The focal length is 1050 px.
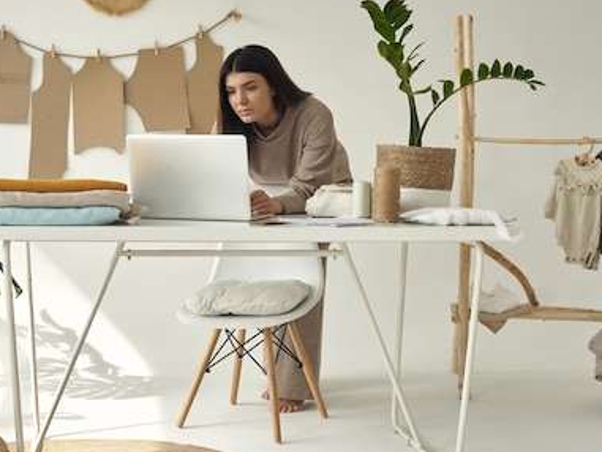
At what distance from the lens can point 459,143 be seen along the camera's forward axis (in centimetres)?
394

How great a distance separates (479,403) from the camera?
3625mm

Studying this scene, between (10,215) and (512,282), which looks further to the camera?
(512,282)

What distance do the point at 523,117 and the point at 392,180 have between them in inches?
69.1

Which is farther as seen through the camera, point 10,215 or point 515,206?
point 515,206

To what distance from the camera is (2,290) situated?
3999mm

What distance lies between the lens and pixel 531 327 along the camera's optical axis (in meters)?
4.23

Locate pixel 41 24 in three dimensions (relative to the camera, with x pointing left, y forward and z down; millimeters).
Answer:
(965, 3864, -751)

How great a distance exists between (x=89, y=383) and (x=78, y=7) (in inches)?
54.9

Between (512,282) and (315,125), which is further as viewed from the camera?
(512,282)

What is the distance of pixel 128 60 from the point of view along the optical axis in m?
3.91

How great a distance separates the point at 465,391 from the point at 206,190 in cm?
79

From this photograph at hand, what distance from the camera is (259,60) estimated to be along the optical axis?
3.23m

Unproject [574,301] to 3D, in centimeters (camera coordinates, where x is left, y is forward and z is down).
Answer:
(-108, 422, 30)

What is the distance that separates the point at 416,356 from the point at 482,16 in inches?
52.7

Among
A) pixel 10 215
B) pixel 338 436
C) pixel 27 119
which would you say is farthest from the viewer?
pixel 27 119

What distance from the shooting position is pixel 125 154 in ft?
12.9

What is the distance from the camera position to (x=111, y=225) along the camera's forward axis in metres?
2.35

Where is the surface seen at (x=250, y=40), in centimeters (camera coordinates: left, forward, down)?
(19, 396, -70)

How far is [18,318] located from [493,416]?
5.82 feet

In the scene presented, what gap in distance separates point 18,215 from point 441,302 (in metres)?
2.24

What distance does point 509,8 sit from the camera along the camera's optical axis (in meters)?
4.10

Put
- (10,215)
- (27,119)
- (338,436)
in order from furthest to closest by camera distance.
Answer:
(27,119), (338,436), (10,215)
